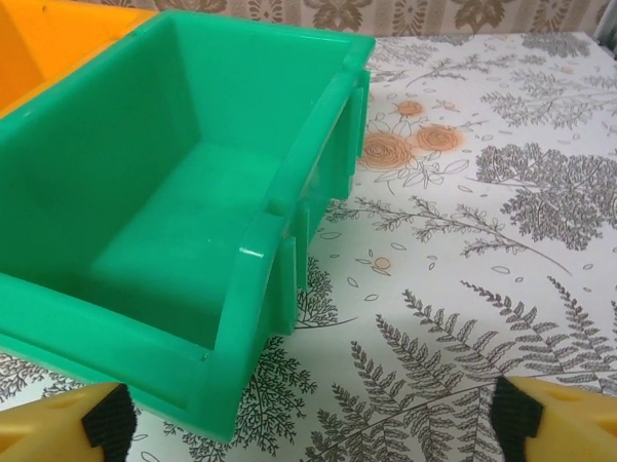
| TCP aim correction toward the teal bin at (155, 192) | left by 8.9 centimeters, then up by 0.1 centimeters |
| the teal bin at (155, 192) approach depth from the fingertips | 15.7 centimeters |
